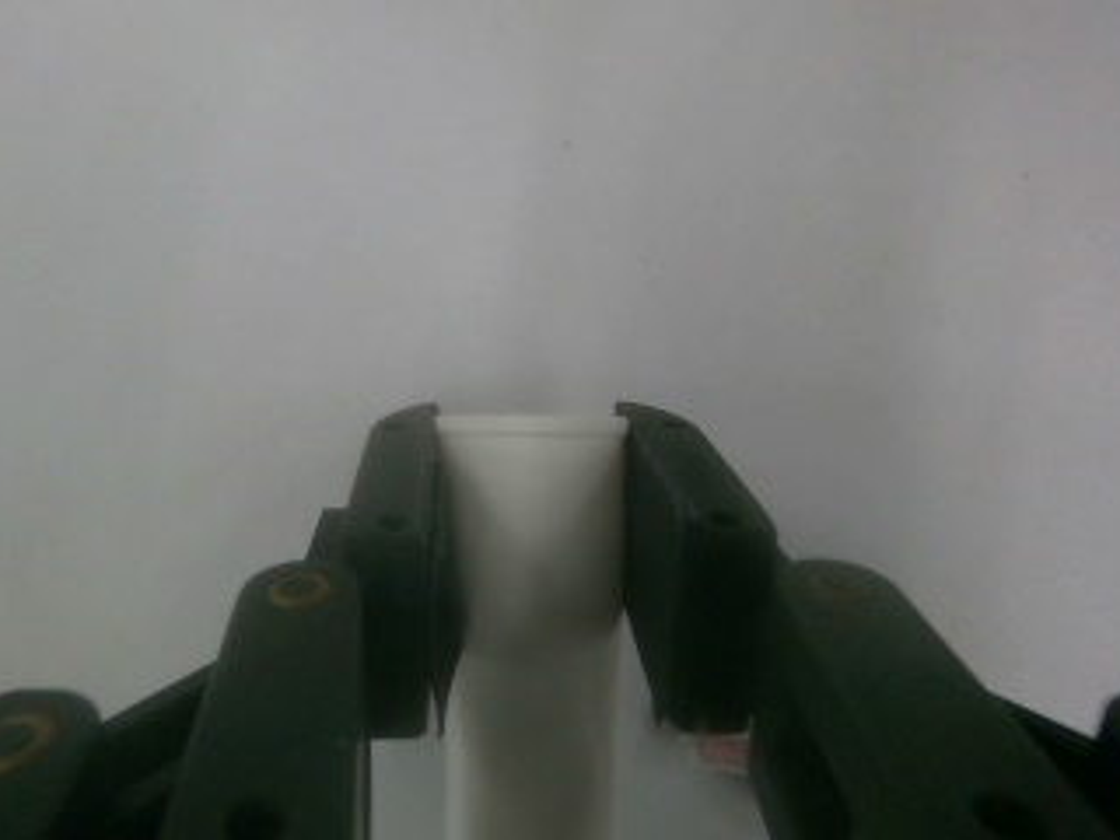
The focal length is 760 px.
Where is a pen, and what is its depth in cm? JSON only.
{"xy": [526, 579], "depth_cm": 8.9}
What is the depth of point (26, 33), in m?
0.127
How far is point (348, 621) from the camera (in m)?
0.067
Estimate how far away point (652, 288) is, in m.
0.123
